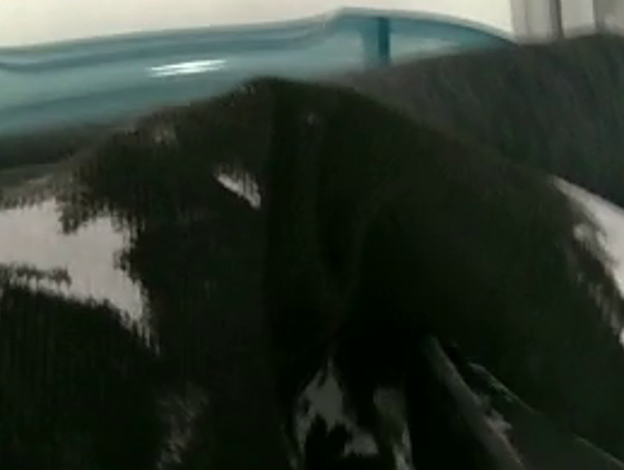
(1) Camera-to-spot at (596, 102) range?
Solution: Seen from the camera, the spot at (596, 102) lies at a depth of 18.6 centimetres.
(2) Camera-to-spot at (391, 1) range?
Solution: Seen from the camera, the spot at (391, 1) lies at a depth of 31.3 centimetres.
(3) Camera-to-spot at (377, 165) range?
Solution: Seen from the camera, the spot at (377, 165) lies at a depth of 12.8 centimetres.
(4) Camera-to-spot at (369, 394) range?
Solution: Seen from the camera, the spot at (369, 394) lies at a depth of 13.3 centimetres.
